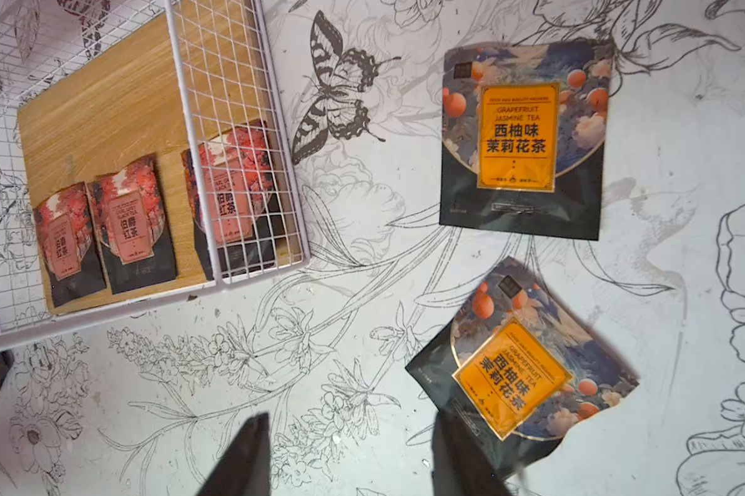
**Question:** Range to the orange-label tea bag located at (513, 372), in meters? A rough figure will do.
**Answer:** 0.22

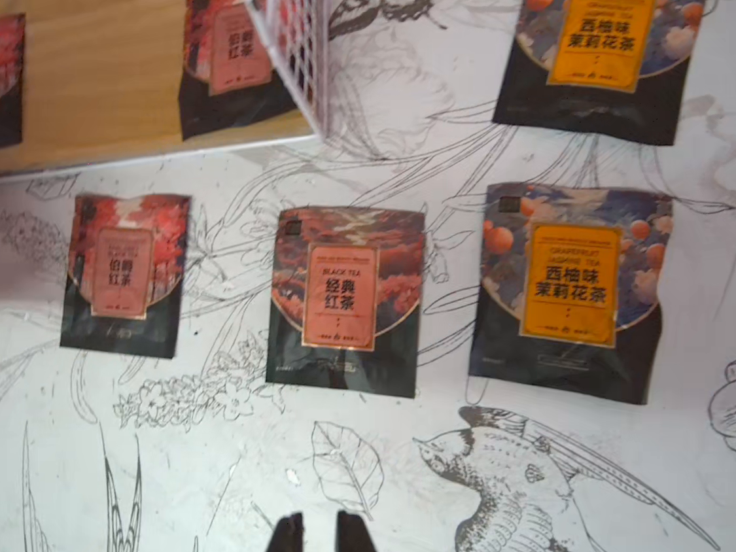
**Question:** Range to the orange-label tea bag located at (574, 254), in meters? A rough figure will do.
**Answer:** 0.20

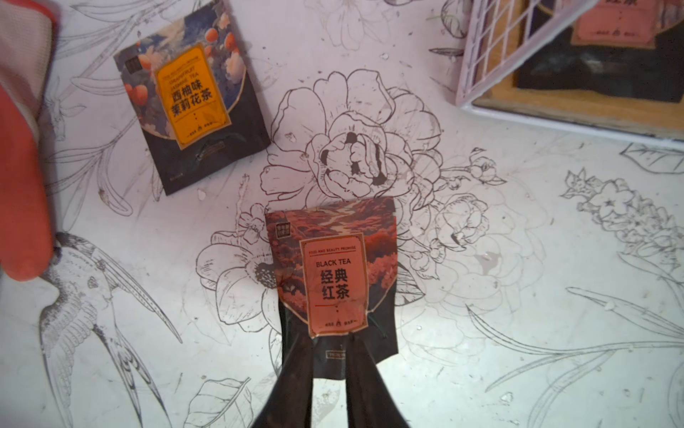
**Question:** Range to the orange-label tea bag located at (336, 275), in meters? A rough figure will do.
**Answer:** 0.14

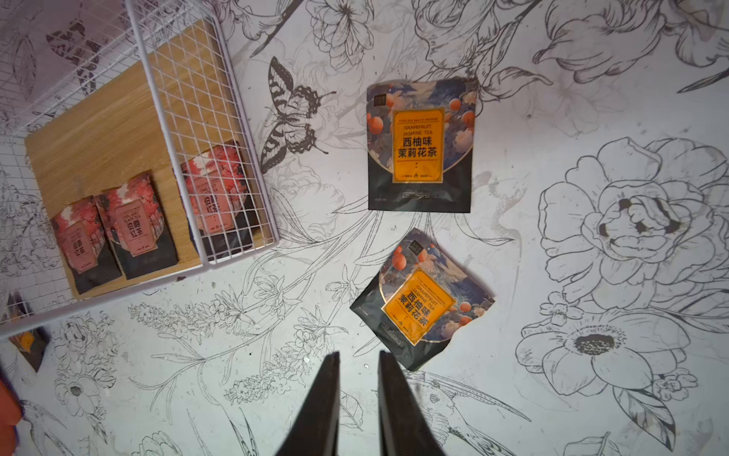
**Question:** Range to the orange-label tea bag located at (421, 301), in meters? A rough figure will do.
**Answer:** 0.20

